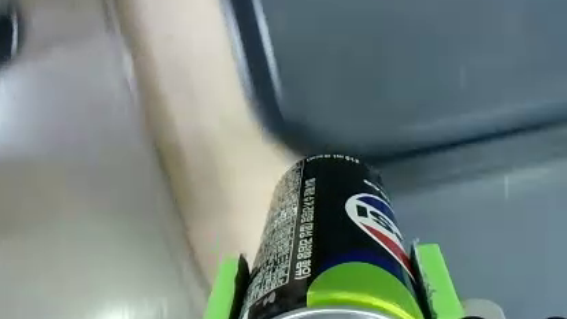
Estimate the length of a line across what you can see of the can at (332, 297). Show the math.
True size ≈ 4.1 cm
Endpoints: (243, 305), (415, 290)
Size in pixels = √((415 - 243)² + (305 - 290)²) = 173 px
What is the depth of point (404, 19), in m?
0.239
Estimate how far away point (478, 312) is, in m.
0.110
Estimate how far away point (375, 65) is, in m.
0.246
